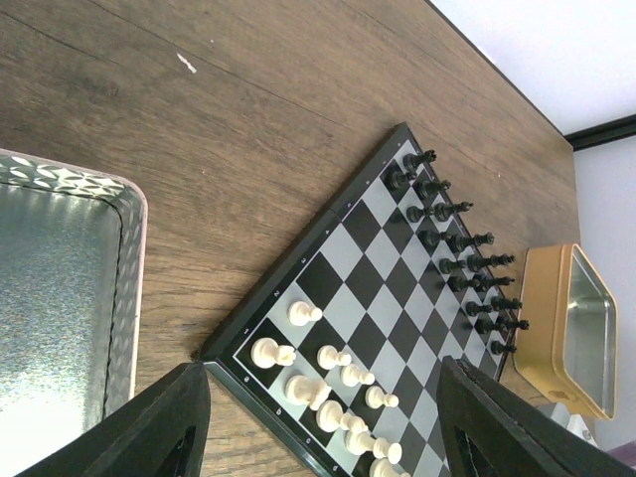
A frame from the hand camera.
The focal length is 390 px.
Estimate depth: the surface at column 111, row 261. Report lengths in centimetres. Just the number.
20.4
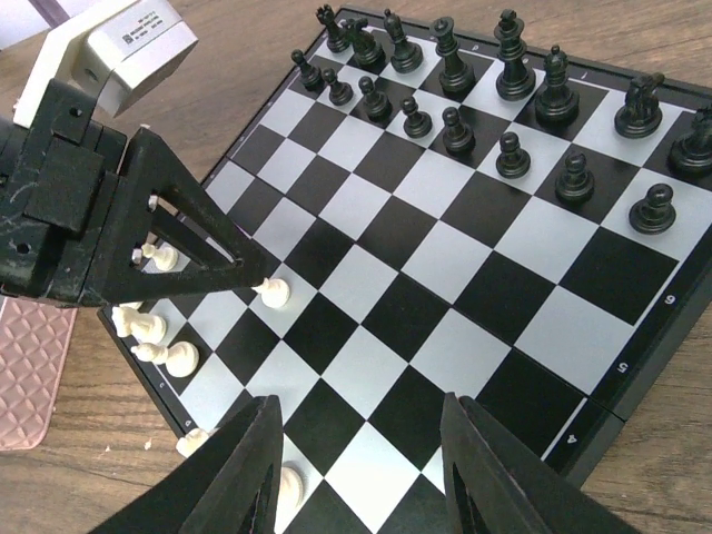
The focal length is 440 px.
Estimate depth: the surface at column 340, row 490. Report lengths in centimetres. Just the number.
18.7
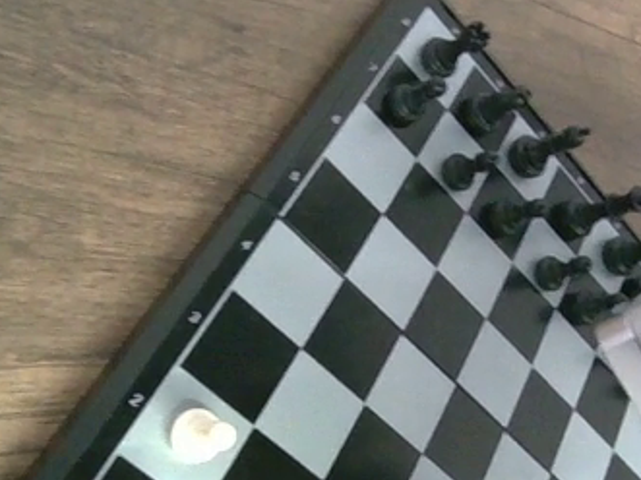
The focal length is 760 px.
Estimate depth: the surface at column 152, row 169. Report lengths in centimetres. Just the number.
25.9
